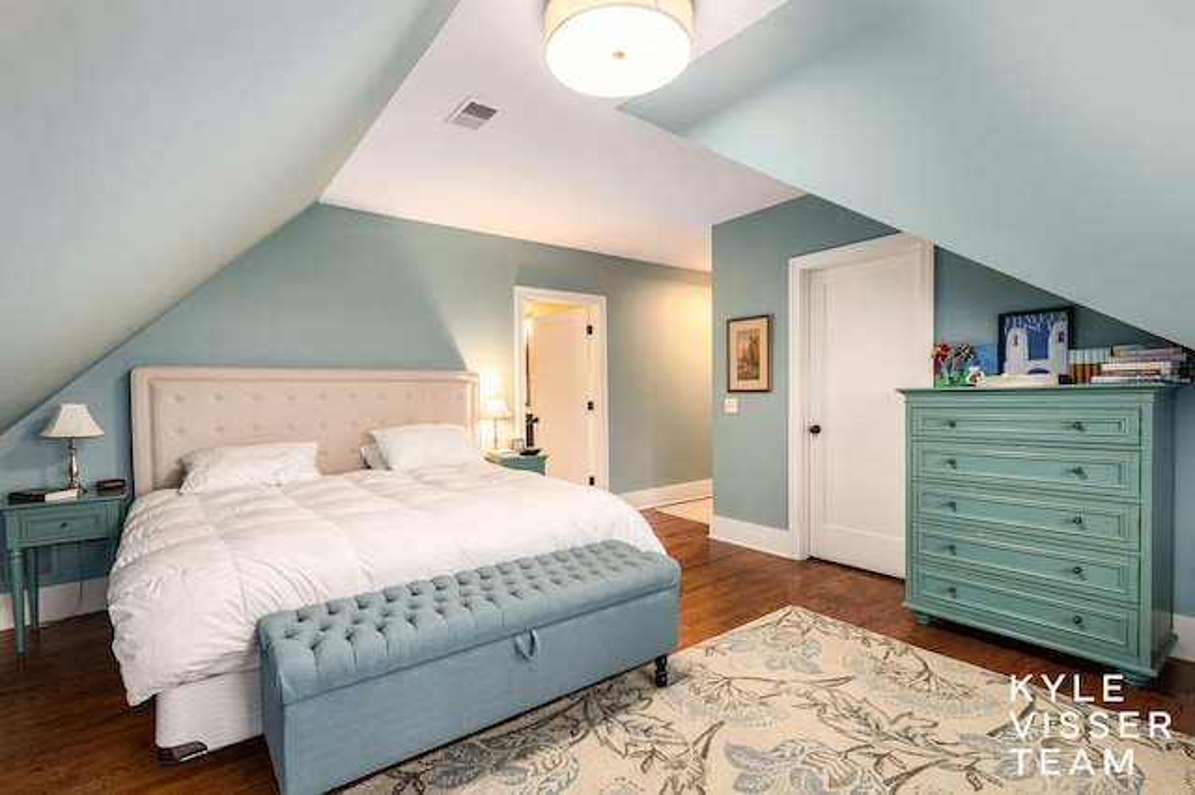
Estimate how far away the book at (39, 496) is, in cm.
284.6
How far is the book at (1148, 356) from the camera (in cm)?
231.2
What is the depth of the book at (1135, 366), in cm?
229.1
